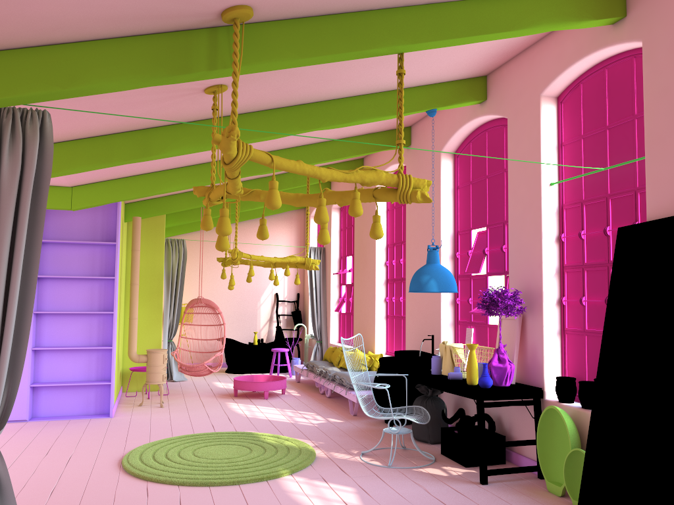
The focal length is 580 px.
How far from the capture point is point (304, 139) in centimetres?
760

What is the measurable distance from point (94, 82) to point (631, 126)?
4.07 m

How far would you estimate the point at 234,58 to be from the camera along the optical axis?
3.46 m

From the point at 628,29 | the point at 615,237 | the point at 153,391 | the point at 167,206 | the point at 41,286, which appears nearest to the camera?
the point at 628,29

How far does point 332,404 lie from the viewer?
893 centimetres

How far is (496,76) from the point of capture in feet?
20.8

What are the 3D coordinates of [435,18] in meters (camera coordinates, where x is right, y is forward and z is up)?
(0.69, 4.07, 1.68)

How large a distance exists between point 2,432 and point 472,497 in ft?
17.9

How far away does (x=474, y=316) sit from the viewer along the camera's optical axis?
7.03m

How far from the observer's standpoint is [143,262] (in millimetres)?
10091

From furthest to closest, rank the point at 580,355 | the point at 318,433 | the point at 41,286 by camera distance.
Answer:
the point at 41,286 → the point at 318,433 → the point at 580,355

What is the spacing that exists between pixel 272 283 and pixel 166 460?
8565 mm

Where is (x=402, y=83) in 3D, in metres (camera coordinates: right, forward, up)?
(0.46, 4.12, 1.24)

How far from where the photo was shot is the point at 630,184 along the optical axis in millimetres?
4779

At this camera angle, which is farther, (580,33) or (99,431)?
(99,431)

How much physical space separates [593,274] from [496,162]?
202 cm

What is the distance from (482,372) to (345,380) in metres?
3.55

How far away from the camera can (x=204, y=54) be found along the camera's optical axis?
3.58 meters

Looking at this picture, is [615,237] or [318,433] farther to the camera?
[318,433]

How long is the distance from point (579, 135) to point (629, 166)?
717 millimetres

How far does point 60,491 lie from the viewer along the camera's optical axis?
4.82 meters

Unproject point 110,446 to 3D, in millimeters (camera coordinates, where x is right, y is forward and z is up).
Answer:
(-2437, 6274, -2018)

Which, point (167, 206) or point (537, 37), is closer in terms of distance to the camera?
point (537, 37)
